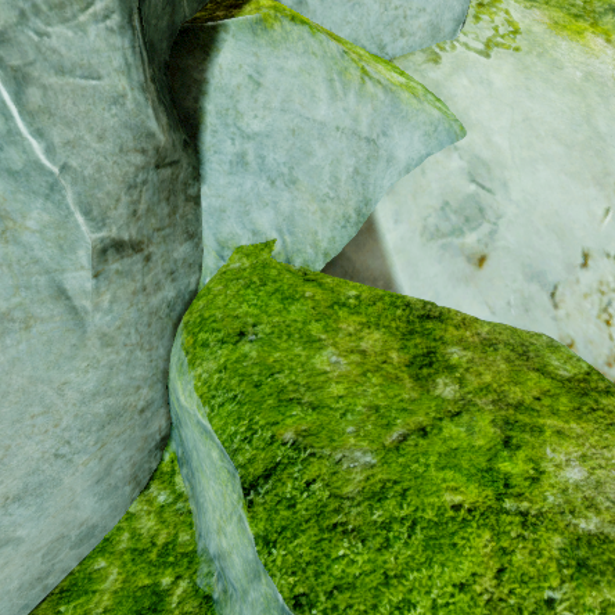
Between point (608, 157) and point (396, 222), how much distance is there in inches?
43.6

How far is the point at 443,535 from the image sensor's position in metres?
1.08

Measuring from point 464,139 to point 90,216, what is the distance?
160 centimetres

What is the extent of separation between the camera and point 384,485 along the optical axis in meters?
1.17

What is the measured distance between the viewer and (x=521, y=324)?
5.71 ft

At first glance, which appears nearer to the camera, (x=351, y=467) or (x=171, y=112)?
(x=351, y=467)

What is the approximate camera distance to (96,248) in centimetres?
141

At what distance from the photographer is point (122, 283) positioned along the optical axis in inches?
61.6

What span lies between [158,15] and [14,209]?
2.53 ft

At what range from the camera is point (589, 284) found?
5.86 feet

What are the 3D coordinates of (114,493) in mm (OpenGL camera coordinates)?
(-787, -767, -1981)

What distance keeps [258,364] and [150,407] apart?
0.66 metres

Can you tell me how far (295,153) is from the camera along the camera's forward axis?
180 cm

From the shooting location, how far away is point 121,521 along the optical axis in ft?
6.85

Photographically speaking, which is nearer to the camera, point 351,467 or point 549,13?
point 351,467

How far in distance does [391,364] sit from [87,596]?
4.91 ft

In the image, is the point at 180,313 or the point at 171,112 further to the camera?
the point at 180,313

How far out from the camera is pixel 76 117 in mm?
1231

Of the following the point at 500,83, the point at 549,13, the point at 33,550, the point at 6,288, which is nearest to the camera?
the point at 6,288

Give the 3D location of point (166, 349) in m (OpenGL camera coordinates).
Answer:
(-0.56, -0.17, -1.89)

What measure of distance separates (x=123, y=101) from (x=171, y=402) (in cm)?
120

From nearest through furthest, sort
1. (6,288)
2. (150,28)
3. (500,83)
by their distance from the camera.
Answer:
(6,288), (150,28), (500,83)

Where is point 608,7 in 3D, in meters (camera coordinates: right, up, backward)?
(1.79, 1.78, -2.37)
